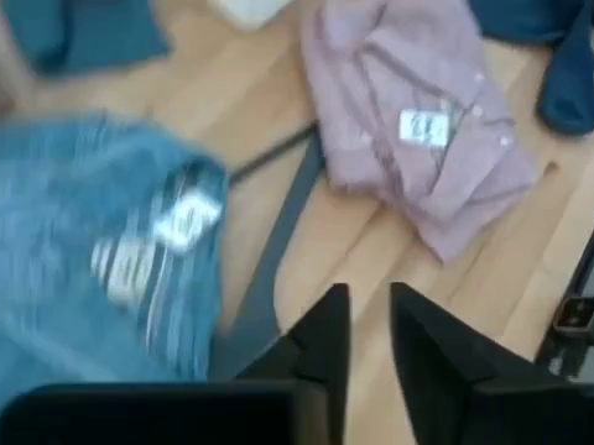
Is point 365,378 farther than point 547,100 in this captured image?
No

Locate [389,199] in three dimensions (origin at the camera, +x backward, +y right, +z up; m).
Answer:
(-0.413, 0.097, 0.024)

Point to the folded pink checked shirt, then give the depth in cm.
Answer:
(426, 124), 40.2 cm

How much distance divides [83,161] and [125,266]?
0.090 m

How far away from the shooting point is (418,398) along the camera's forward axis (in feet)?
0.259

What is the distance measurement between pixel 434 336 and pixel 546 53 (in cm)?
61.3

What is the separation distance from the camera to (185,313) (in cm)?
32.1

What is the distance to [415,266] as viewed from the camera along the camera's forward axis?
41.2cm

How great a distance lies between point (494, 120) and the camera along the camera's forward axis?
1.360 feet

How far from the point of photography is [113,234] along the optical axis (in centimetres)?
31.6

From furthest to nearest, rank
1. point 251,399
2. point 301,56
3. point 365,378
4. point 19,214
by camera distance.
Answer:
point 301,56, point 365,378, point 19,214, point 251,399

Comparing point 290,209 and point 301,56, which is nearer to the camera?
point 290,209

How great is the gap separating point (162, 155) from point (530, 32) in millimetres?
504

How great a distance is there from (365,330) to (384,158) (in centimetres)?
17.1

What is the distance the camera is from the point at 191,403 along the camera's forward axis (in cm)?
3.6

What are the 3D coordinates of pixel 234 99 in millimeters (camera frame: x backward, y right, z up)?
(-426, -64, 129)

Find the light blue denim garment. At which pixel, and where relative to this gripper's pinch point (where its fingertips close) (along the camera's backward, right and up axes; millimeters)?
(66,235), offset (-192, -184, 11)

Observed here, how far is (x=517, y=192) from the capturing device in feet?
1.365

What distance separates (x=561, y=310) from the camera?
1.366ft
